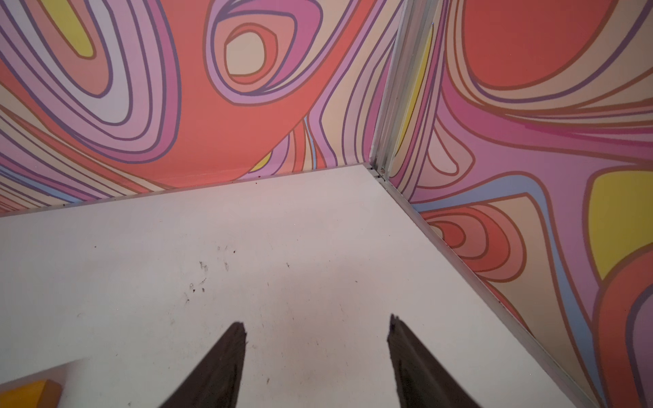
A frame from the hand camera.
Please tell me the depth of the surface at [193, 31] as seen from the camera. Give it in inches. 12 inches, roughly.
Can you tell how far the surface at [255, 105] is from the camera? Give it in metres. Maybe 0.38 metres.
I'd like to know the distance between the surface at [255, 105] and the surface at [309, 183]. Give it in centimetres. ~15 centimetres
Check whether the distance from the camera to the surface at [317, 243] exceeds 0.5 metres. no
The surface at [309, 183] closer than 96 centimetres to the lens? yes
